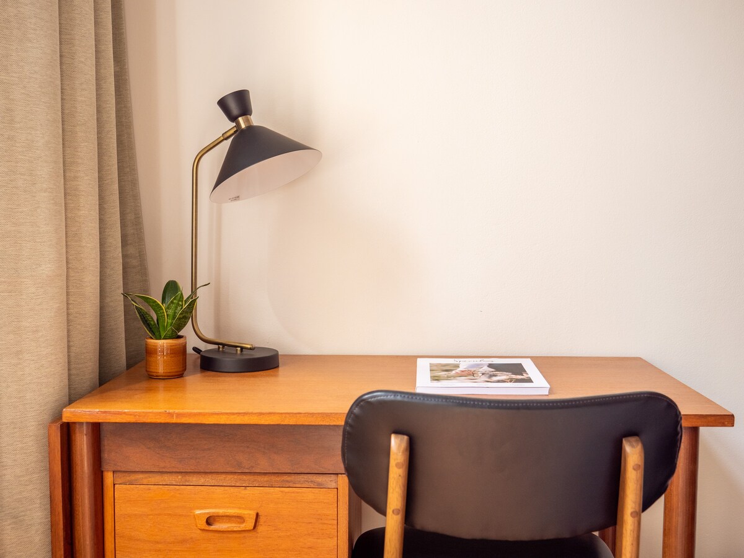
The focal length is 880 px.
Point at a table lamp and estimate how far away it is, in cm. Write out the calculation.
Pixel: (238, 183)
Edges: (227, 371), (249, 93)
Size in the image = sqrt((249 - 227)^2 + (371 - 93)^2) = 279 px
Real size ≈ 55.3 cm
Distance = focal length * real size / size in the image = 880 * 55.3 / 279 = 174.4 cm
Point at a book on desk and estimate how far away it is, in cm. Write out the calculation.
Pixel: (480, 377)
Edges: (416, 374), (547, 382)
Size in the image = sqrt((547 - 416)^2 + (382 - 374)^2) = 131 px
Real size ≈ 24.5 cm
Distance = focal length * real size / size in the image = 880 * 24.5 / 131 = 164.6 cm
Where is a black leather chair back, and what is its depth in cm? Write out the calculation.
Pixel: (508, 460)
Edges: (345, 460), (674, 457)
Size in the image = sqrt((674 - 345)^2 + (460 - 457)^2) = 329 px
Real size ≈ 47.0 cm
Distance = focal length * real size / size in the image = 880 * 47.0 / 329 = 125.7 cm
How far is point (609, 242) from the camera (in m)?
1.913
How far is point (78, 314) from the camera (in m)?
1.664
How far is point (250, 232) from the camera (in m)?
1.963
